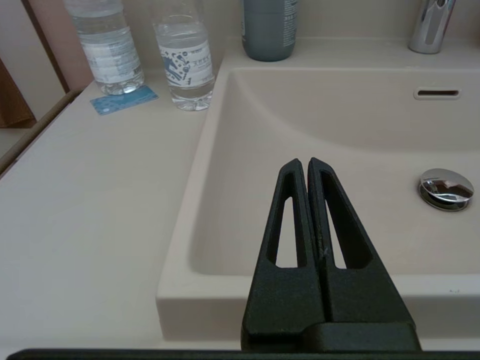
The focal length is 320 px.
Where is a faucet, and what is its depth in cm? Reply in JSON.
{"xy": [432, 40], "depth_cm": 46.2}
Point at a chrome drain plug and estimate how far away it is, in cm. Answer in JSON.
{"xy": [445, 189], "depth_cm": 41.7}
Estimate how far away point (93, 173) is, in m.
0.36
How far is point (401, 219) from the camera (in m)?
0.40
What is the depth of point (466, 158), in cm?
46.9
